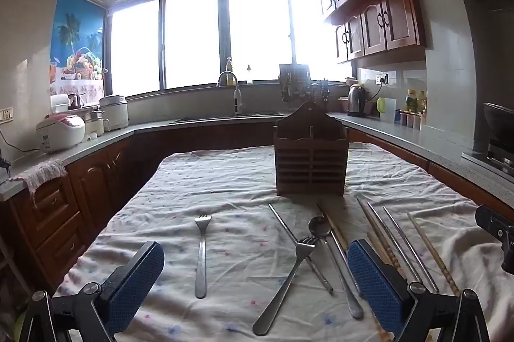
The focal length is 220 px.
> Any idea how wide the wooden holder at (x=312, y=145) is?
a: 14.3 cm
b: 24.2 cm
a
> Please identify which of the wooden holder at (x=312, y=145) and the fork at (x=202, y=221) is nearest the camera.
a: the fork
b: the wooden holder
a
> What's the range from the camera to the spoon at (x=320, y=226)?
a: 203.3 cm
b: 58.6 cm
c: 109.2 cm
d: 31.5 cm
d
